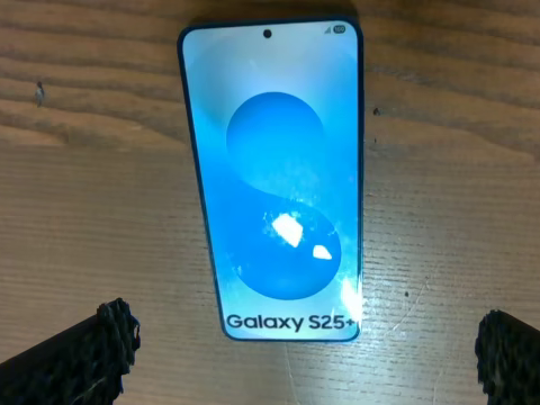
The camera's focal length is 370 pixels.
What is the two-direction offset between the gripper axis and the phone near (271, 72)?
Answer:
1 cm left, 5 cm up
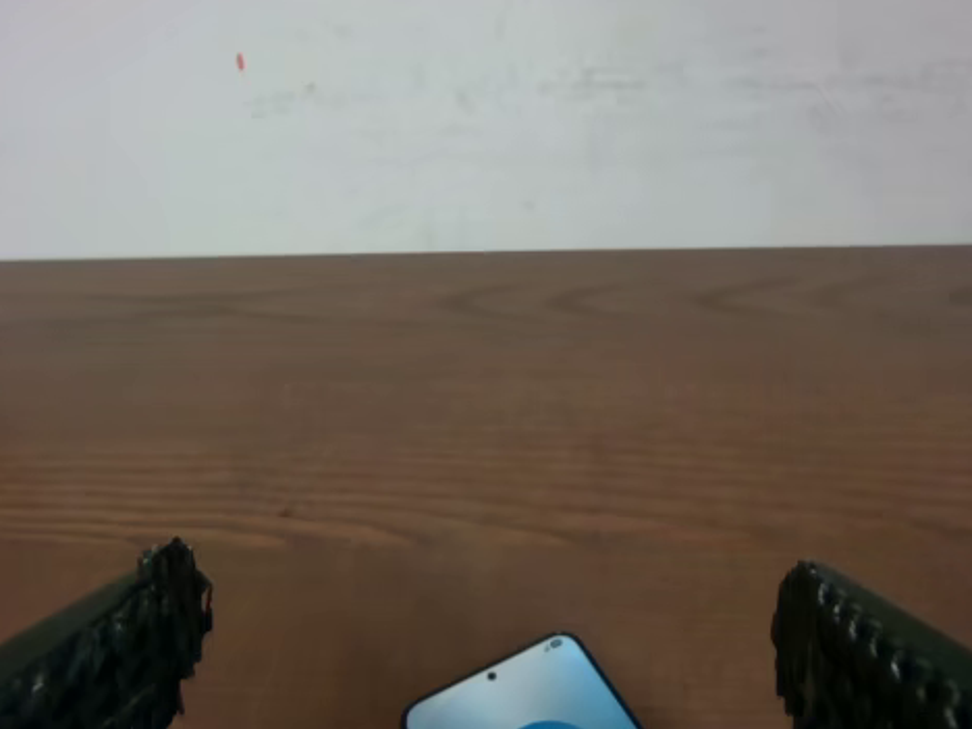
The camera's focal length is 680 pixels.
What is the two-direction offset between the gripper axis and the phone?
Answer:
2 cm right, 15 cm down
